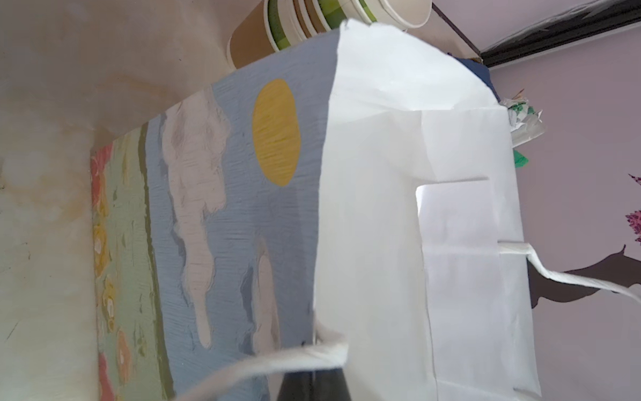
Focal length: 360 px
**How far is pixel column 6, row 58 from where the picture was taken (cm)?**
about 24.5cm

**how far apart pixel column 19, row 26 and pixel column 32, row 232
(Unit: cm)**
about 14.2cm

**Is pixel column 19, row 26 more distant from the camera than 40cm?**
no

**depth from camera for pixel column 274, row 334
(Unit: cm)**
about 11.1cm

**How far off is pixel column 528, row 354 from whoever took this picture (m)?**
about 0.229m

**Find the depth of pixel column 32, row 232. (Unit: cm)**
about 25.6cm

